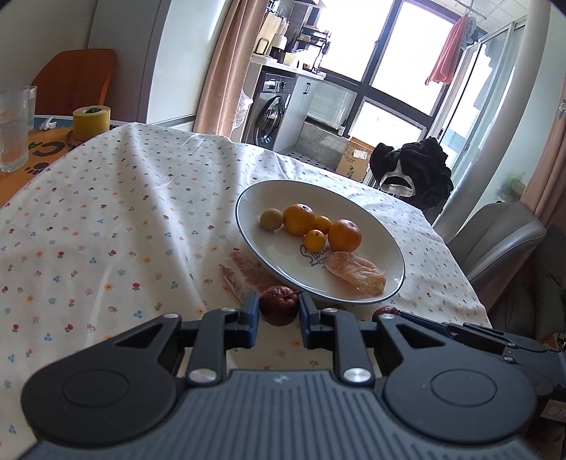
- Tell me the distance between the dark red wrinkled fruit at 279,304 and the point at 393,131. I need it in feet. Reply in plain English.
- Best guess: 10 ft.
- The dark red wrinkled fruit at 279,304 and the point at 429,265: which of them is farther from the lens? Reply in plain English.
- It would be the point at 429,265.
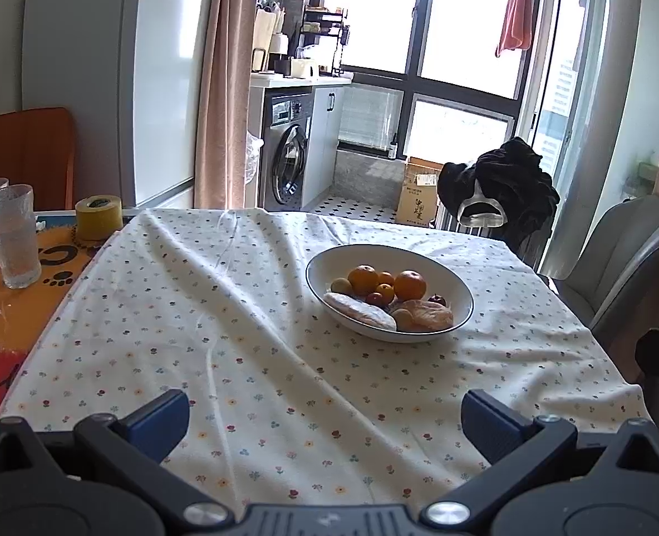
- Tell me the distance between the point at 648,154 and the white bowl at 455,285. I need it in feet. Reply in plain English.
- Best guess: 4 ft.
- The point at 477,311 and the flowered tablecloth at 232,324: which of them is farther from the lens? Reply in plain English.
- It would be the point at 477,311.
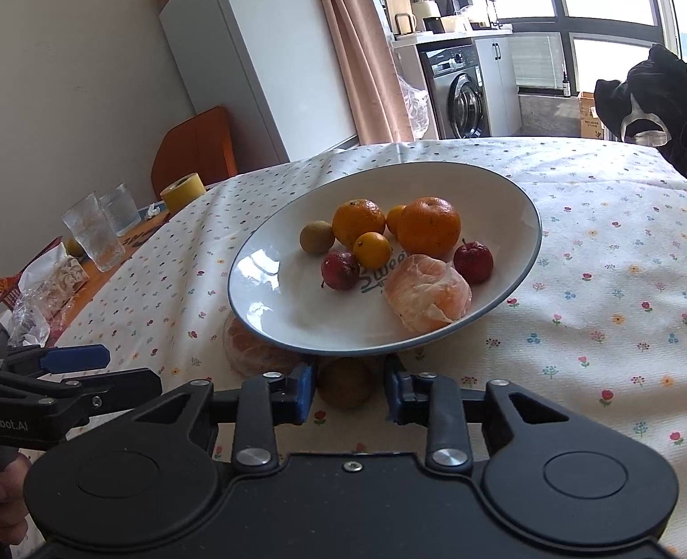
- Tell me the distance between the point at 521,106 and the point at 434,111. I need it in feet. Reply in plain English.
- Best guess: 4 ft.
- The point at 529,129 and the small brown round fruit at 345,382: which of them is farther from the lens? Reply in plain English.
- It would be the point at 529,129.
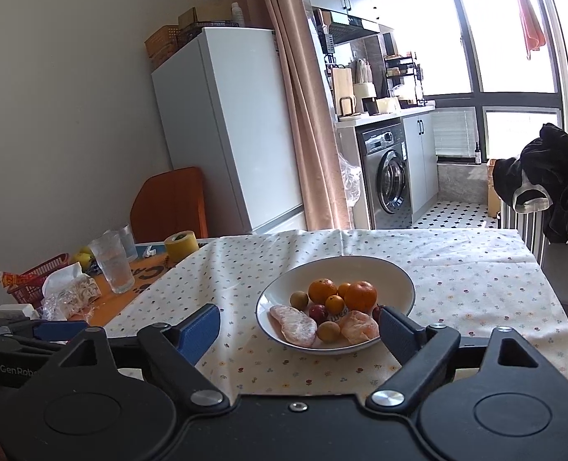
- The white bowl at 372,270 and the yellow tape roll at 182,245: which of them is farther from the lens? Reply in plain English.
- It would be the yellow tape roll.
